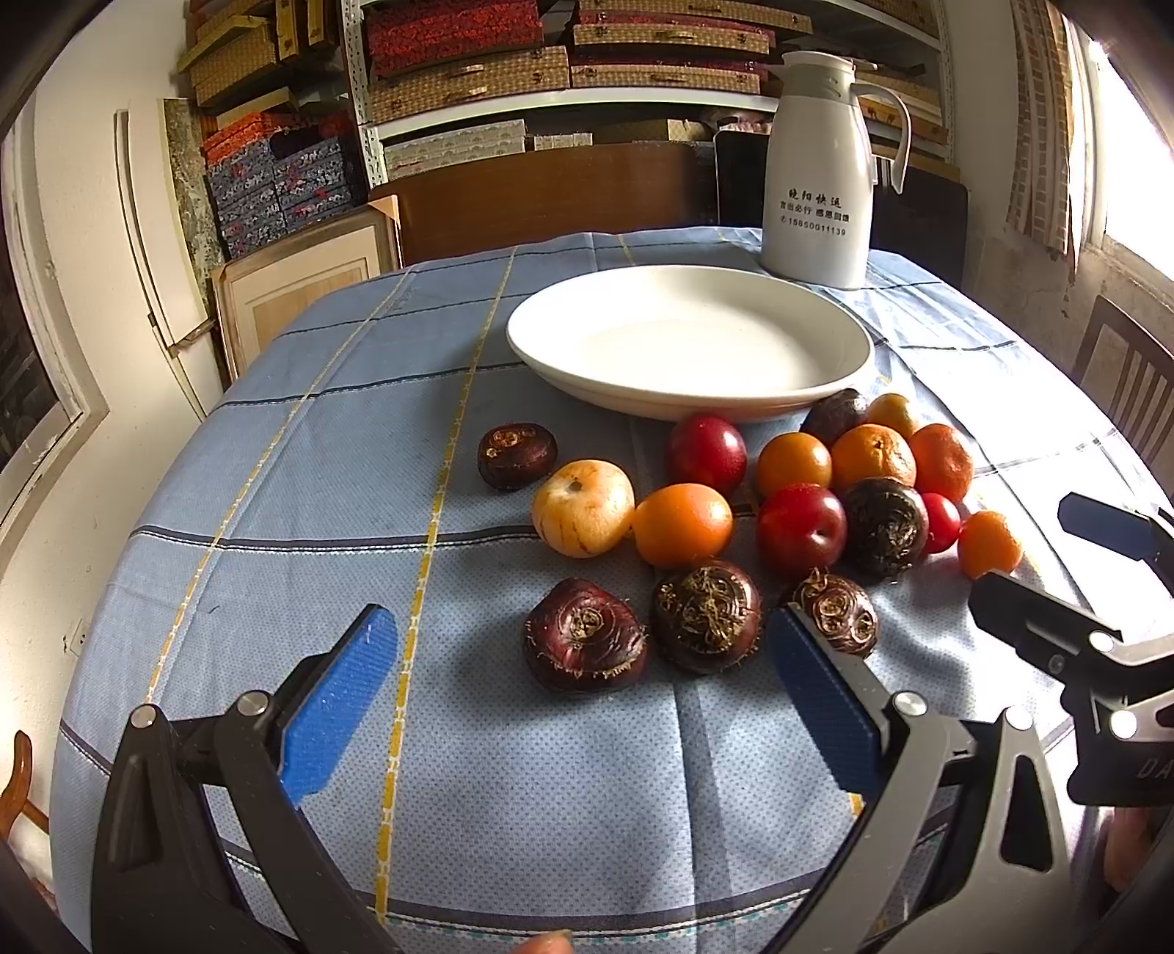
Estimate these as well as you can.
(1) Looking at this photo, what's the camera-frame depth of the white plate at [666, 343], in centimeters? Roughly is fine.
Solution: Depth: 33 cm.
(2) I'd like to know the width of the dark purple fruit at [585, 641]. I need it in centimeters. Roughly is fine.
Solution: It measures about 4 cm.
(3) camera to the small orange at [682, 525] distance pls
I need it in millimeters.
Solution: 168 mm from the camera.
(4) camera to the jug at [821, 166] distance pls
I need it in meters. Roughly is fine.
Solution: I'd estimate 0.35 m.
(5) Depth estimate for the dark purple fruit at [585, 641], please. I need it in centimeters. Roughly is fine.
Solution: Around 14 cm.
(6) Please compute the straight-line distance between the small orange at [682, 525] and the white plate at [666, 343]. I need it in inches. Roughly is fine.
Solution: About 8 in apart.
